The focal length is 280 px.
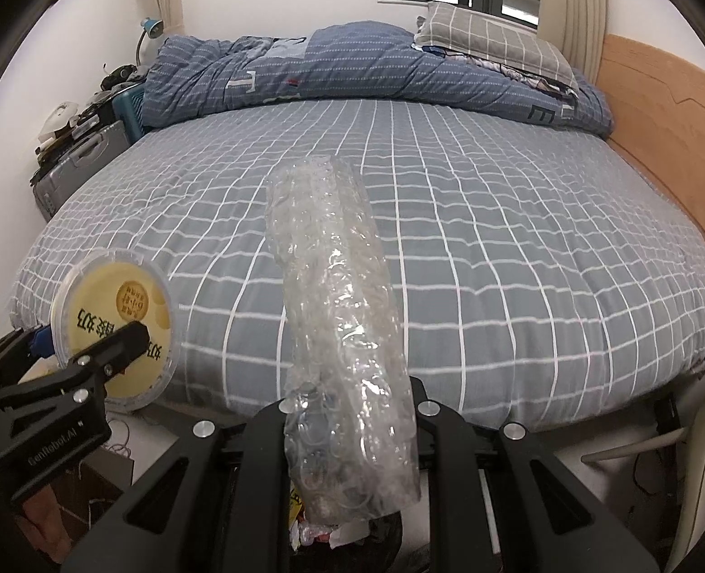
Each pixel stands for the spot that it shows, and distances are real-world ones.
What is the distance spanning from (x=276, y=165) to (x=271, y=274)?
271mm

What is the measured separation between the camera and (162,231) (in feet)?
1.037

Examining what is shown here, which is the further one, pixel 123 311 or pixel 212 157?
pixel 212 157

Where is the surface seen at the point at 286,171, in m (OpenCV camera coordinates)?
(-0.030, -0.052, 0.116)

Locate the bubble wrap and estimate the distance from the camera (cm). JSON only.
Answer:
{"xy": [346, 334], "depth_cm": 8.0}

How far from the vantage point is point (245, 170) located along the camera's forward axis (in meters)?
0.429

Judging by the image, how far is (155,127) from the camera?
82.1 cm

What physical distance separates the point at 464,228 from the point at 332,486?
30.8 centimetres

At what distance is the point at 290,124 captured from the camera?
0.626m

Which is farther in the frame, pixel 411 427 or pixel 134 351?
pixel 134 351

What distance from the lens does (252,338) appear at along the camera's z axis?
0.217m

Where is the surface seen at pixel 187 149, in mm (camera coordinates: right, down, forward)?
(-442, -364, 583)

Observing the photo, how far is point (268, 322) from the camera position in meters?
0.222

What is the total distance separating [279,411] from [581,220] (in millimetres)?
478

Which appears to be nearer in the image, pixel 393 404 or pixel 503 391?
pixel 393 404

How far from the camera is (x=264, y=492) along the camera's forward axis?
0.046 meters

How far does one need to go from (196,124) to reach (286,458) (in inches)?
43.58

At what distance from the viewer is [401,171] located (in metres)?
0.398

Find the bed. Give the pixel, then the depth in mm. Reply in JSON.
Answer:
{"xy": [491, 243], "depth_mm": 288}
